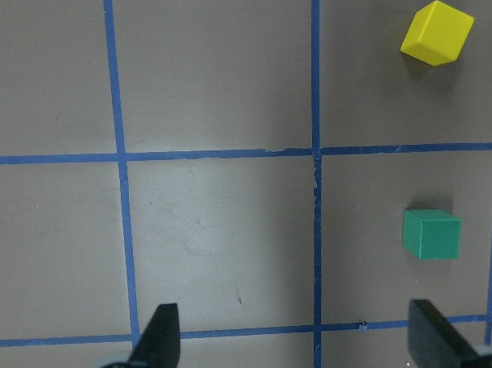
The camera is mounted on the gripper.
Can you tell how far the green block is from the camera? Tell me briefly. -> It's about 0.443 m away.
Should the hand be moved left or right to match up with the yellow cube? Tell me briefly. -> Going by the photo, right.
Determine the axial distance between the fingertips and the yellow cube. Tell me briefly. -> Approximately 0.269 m.
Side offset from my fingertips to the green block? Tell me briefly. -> Close to 0.188 m right.
